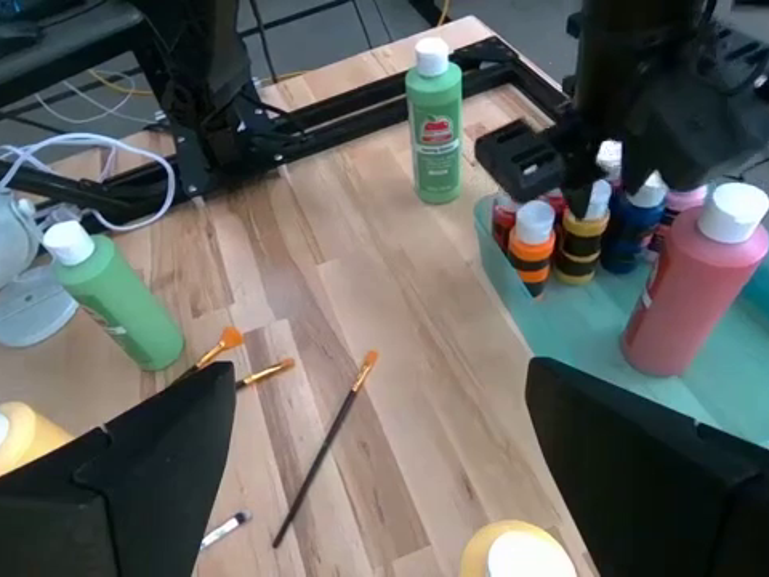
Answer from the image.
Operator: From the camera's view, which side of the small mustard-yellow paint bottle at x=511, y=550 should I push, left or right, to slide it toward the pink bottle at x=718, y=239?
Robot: Left
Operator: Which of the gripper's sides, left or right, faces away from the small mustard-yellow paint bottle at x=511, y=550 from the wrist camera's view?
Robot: Left
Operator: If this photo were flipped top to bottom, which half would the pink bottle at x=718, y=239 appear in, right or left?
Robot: Right
